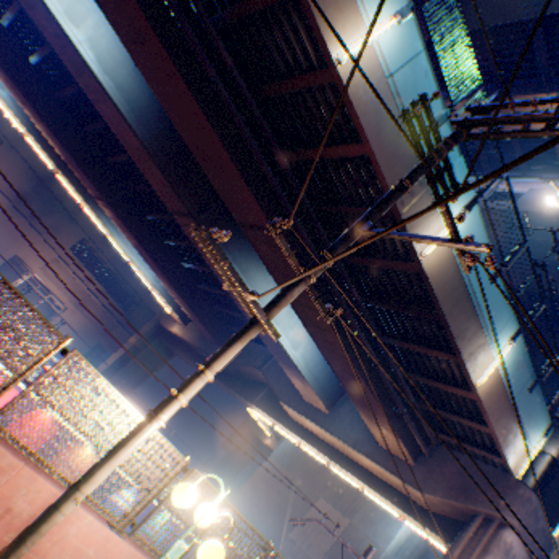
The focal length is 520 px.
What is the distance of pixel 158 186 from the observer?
19468 millimetres

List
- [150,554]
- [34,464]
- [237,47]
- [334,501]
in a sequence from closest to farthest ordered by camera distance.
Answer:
1. [34,464]
2. [150,554]
3. [237,47]
4. [334,501]

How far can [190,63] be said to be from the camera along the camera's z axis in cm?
1236

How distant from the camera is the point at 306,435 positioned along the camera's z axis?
2561cm

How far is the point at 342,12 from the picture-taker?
10.3 metres

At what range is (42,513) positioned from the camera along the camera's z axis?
230 inches

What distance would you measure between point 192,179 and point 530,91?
16.1m

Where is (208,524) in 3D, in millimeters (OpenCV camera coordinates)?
(-810, 2897, 6133)

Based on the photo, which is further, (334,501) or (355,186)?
(334,501)

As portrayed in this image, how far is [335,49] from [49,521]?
9272 mm

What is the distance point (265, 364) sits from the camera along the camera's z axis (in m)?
29.9

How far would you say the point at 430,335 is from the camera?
50.7 ft

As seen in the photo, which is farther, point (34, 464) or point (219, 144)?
point (219, 144)

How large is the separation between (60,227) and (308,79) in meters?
41.2

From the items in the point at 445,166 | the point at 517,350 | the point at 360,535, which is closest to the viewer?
the point at 445,166

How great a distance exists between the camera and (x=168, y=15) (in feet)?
39.1

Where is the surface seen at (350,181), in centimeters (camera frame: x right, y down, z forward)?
(187, -251, 1317)

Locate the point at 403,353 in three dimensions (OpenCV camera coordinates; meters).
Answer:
(4.37, 2.59, 17.56)

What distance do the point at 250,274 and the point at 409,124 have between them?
13166mm

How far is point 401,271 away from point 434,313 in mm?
1469

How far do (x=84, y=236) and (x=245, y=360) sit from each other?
2515cm

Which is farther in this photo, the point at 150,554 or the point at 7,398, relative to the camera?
the point at 7,398

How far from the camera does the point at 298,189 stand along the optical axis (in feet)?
46.3
